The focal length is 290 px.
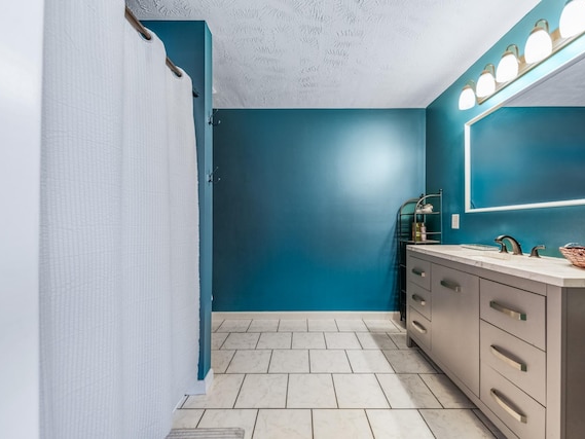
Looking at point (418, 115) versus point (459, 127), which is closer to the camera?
point (459, 127)

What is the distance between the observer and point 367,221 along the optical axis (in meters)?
3.03

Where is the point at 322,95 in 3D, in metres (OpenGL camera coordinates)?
(0.29, 1.19, -2.73)

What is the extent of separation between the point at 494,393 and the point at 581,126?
1319 millimetres

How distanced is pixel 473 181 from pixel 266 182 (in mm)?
1914

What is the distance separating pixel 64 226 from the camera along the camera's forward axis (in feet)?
2.57

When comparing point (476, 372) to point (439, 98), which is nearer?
point (476, 372)

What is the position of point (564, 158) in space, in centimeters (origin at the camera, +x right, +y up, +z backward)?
(138, 31, -140)

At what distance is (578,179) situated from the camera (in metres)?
1.32

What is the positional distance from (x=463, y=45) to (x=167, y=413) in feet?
9.07

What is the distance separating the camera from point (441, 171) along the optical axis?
268 cm

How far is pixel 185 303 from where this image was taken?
4.97ft

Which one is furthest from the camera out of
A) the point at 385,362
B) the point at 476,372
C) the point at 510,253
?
the point at 385,362

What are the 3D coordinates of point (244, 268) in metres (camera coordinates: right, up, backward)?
(-0.51, -0.53, -3.07)

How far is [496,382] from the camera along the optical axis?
1268mm

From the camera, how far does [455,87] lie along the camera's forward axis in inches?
95.8

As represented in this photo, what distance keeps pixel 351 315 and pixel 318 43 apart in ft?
8.19

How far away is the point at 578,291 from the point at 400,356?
4.88 ft

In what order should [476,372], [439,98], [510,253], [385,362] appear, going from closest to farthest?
[476,372]
[510,253]
[385,362]
[439,98]

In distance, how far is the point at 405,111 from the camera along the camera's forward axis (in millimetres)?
3031

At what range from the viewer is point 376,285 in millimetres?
3012

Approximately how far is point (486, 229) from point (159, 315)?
83.8 inches

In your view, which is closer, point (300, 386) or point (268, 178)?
point (300, 386)
